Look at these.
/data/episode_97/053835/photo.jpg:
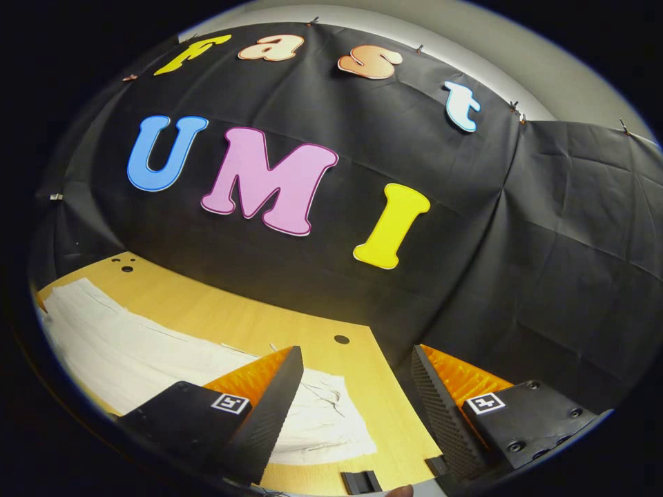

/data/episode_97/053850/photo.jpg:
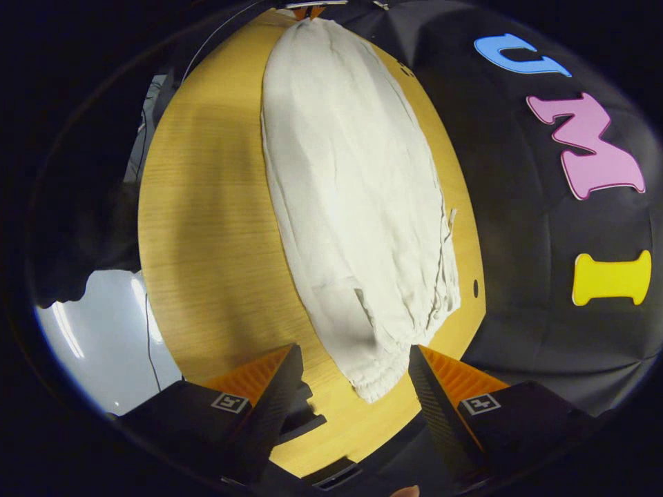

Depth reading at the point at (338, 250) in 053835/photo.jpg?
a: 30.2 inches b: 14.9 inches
a
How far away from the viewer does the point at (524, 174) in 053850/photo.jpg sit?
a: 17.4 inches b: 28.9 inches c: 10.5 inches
a
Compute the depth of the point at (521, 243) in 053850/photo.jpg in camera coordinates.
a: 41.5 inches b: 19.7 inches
b
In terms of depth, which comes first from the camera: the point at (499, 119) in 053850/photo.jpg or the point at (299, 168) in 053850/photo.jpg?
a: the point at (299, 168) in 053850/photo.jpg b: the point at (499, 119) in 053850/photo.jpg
a
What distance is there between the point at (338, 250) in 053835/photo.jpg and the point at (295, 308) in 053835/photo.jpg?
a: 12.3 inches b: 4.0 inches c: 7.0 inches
a
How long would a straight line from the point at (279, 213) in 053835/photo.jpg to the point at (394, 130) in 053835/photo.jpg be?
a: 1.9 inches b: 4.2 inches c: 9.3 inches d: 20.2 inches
d
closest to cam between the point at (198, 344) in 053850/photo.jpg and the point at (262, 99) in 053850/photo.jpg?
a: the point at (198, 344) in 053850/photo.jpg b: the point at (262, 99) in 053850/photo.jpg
a
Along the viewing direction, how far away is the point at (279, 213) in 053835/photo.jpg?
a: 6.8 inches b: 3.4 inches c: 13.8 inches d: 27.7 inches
d
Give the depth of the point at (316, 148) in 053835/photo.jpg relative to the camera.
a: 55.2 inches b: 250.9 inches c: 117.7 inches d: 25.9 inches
d
